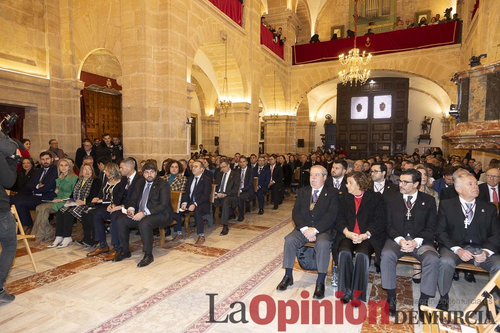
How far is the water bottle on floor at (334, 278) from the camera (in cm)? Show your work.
Edges: (334, 266), (334, 287)
Actual span ~ 24.9 cm
Span in pixels = 287 - 266 = 21 px
Focal length ~ 300 px
Distance from the camera = focal length * actual span / span in pixels = 300 * 24.9 / 21 = 355.7 cm
